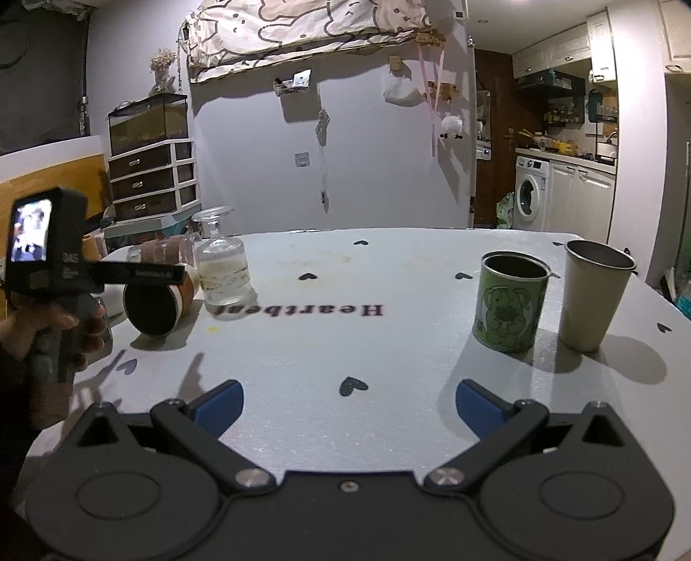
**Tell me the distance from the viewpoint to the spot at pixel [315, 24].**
95.6 cm

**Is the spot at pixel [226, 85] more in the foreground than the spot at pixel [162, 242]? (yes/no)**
no

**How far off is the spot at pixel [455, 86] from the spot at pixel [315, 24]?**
57.3 cm

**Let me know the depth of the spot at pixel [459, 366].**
28.5 cm

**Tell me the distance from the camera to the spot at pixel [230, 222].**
134.3 cm

